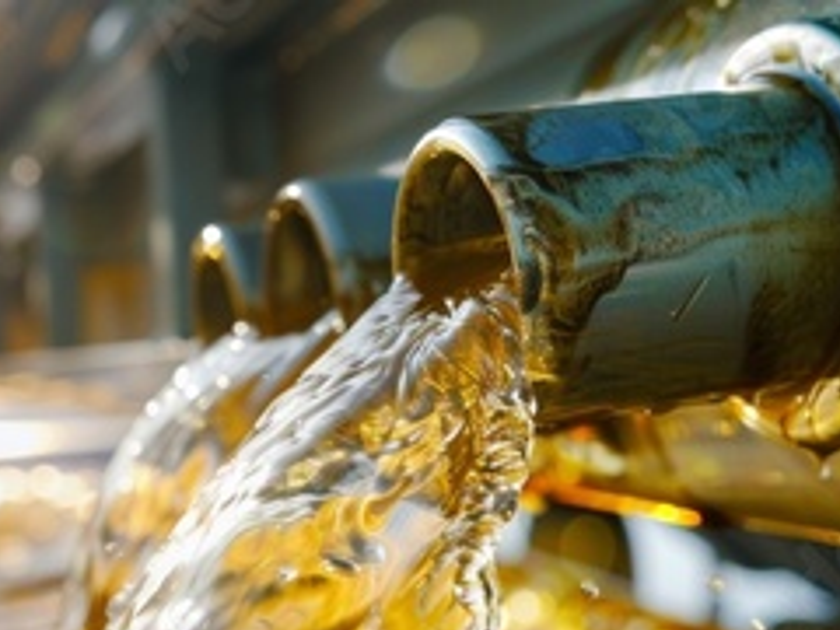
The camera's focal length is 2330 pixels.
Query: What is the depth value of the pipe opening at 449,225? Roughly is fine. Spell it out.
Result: Eight hundred ninety-seven millimetres
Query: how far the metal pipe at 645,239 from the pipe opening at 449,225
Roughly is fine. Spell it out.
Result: One hundred one millimetres
